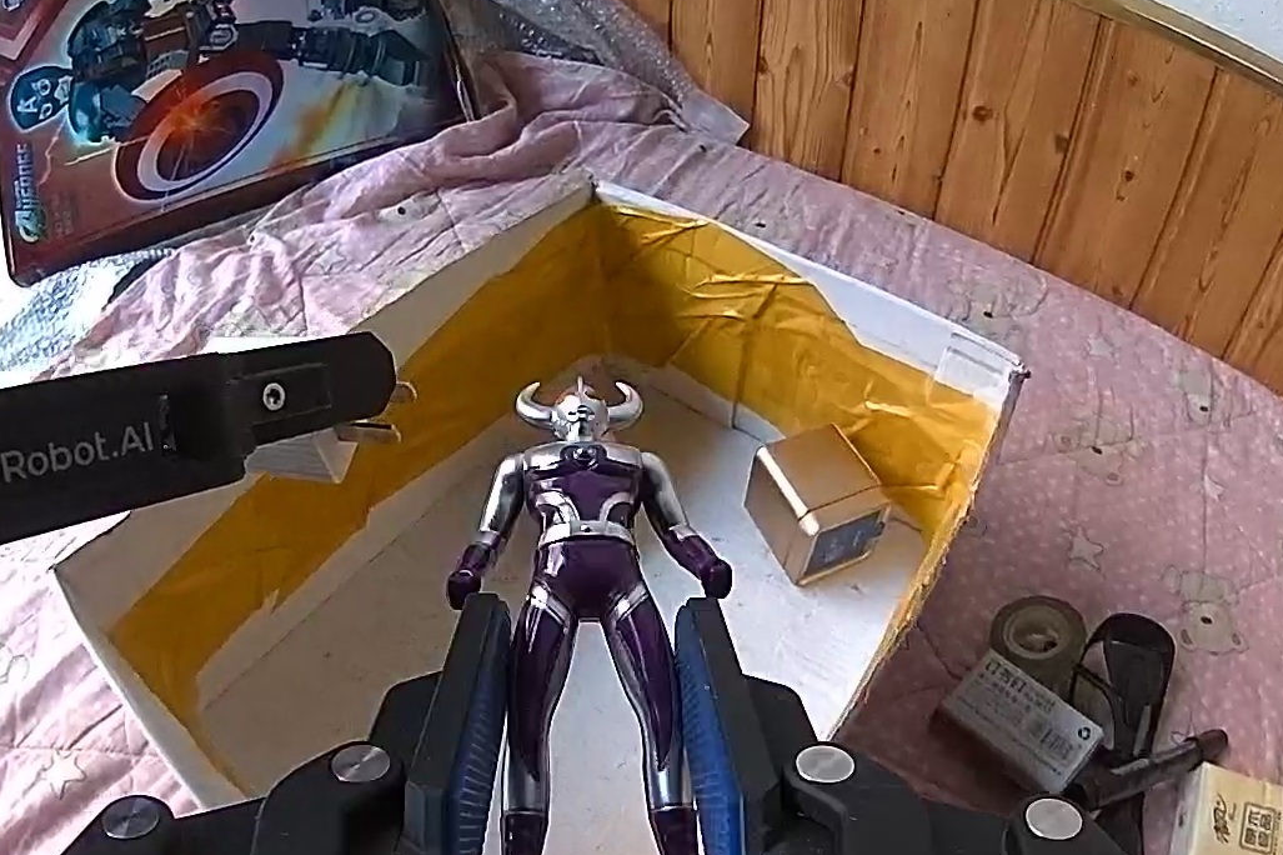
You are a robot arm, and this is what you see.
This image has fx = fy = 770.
Which has fewer pixel columns between it and the image's left edge: the gold cube at (815,499) or the tape roll?
A. the tape roll
B. the gold cube
=> B
If the gold cube at (815,499) rolls and bumps the tape roll, does the tape roll get pushed left or right as the camera sees it?
A. left
B. right
=> B
